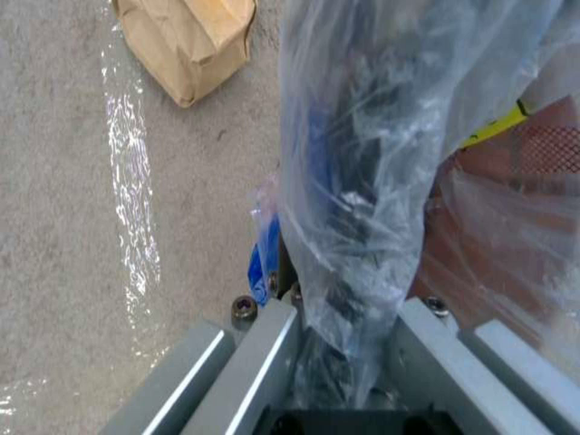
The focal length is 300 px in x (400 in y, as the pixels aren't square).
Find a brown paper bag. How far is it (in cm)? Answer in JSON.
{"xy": [190, 43], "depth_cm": 29.8}
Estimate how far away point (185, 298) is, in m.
0.369
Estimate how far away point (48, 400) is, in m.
0.336
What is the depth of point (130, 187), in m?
0.348
